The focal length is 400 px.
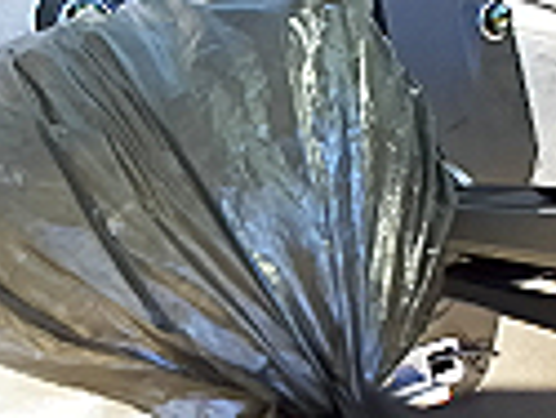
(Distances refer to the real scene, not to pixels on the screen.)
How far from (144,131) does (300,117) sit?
5.8 centimetres

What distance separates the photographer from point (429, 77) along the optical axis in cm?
56.0

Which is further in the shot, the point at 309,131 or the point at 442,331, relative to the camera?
the point at 442,331

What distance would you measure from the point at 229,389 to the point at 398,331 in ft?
0.19

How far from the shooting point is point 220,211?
13.4cm

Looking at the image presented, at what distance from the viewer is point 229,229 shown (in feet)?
0.43

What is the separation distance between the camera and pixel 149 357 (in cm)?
13.3

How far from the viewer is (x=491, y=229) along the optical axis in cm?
21.4

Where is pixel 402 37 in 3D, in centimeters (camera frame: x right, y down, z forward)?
(16.3, -22.7, 55.0)

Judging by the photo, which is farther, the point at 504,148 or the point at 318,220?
the point at 504,148

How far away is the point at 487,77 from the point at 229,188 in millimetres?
588

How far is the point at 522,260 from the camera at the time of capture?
22.8 cm

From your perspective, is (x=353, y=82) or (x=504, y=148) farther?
(x=504, y=148)

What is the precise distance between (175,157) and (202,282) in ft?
0.15

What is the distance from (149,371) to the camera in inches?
5.32

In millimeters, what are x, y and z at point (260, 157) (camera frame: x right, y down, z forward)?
(-6, -18, 138)

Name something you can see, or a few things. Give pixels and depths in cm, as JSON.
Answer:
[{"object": "round fitting", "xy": [495, 20], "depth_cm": 56.4}]

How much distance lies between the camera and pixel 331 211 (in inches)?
5.30
